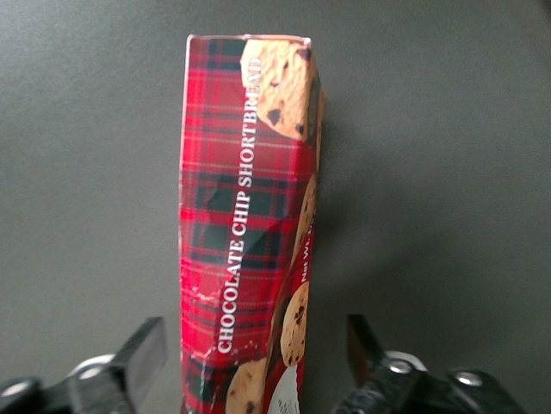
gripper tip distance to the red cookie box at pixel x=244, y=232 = 6.8 cm
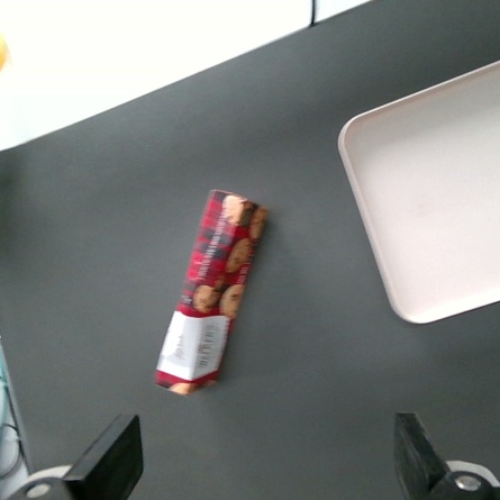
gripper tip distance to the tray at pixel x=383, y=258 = 37.8 cm
